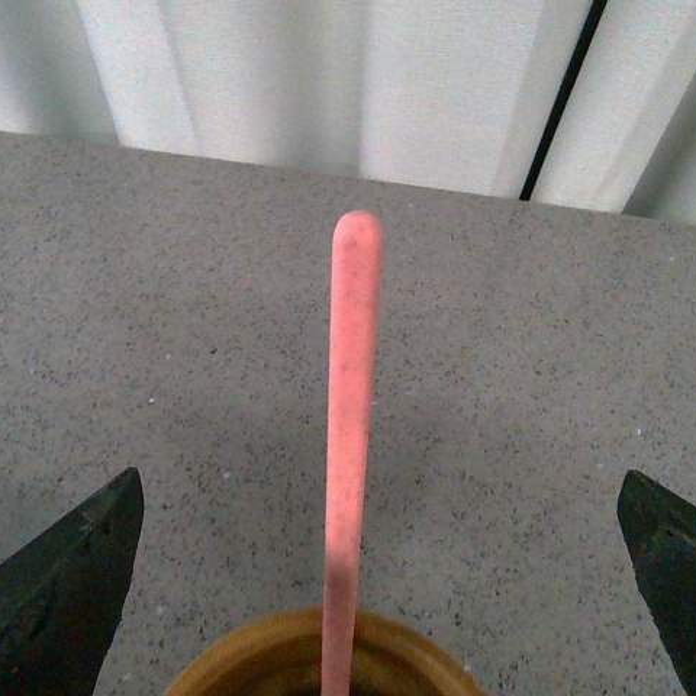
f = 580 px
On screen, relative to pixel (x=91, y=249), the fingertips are lower.
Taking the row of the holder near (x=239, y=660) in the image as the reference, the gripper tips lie above it.
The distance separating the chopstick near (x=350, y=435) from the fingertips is 0.6 in.
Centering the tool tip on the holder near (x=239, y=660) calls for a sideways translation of 1.0 in to the left.
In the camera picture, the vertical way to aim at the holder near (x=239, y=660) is down.
